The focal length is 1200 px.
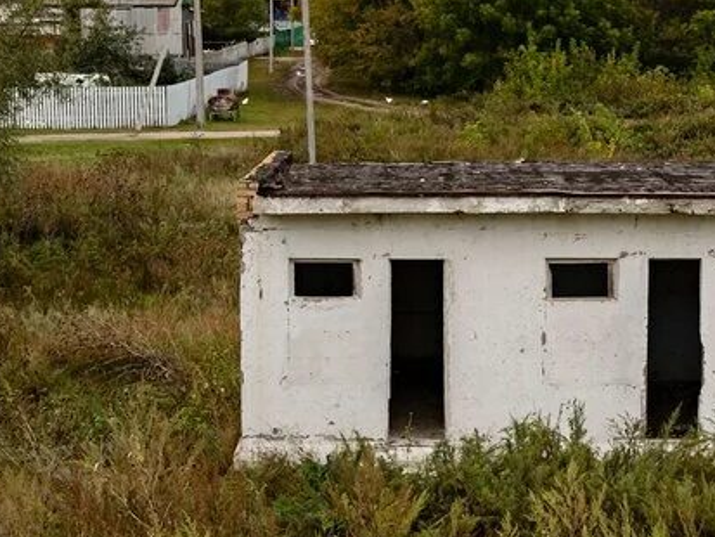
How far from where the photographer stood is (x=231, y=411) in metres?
11.0

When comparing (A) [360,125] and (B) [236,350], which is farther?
(A) [360,125]

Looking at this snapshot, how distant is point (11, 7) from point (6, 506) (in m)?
12.0

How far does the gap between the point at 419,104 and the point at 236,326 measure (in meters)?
28.8

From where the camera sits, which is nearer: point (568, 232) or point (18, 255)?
point (568, 232)

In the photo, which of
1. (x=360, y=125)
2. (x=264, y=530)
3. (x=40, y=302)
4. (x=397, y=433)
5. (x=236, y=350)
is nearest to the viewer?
(x=264, y=530)

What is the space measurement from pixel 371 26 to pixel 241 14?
16990 millimetres

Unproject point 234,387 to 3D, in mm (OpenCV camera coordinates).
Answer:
(-1147, 1108, 11521)

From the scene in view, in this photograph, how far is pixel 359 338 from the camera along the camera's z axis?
9.57m

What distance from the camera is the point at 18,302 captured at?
1649 cm

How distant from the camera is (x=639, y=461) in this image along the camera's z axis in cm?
869

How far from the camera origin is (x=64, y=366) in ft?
42.8

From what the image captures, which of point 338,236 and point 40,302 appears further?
point 40,302

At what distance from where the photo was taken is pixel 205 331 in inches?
536

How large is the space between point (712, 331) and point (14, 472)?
551cm

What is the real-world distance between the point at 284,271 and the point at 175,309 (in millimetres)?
5882

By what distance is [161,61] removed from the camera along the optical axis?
3954 cm

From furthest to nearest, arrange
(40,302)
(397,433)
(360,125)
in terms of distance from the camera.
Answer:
(360,125) → (40,302) → (397,433)

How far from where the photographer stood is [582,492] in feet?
25.8

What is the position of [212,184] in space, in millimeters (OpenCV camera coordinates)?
(-2777, -1619, 23283)

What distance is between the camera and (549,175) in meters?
10.5

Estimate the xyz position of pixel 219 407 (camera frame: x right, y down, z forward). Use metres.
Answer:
(-1.24, 1.25, 11.10)

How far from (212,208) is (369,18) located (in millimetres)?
26560
